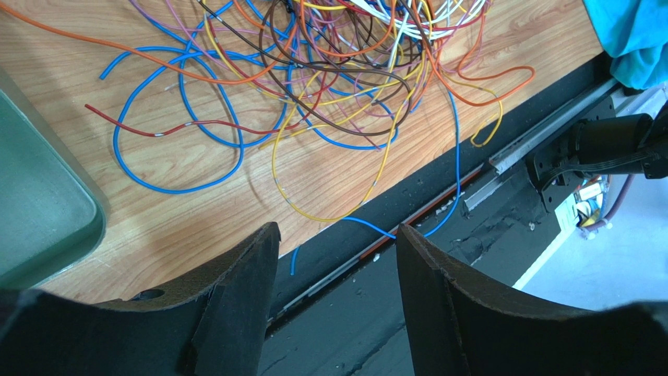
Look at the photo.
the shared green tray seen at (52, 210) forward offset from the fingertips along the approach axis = 1.2 cm
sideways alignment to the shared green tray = Left by 13.5 cm
